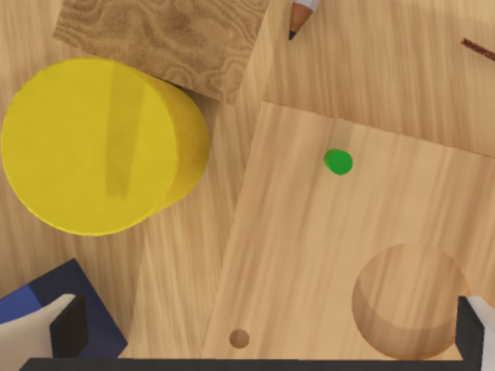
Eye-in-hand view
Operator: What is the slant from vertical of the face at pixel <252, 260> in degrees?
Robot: 90
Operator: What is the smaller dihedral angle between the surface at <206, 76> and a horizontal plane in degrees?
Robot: 48
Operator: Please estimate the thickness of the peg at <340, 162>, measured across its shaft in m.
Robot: 0.008
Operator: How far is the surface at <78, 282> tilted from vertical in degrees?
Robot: 0
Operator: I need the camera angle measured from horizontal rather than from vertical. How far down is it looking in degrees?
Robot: 83
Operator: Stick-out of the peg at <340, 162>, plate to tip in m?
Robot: 0.029
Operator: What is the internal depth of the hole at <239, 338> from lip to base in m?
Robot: 0.003
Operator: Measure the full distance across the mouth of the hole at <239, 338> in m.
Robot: 0.008
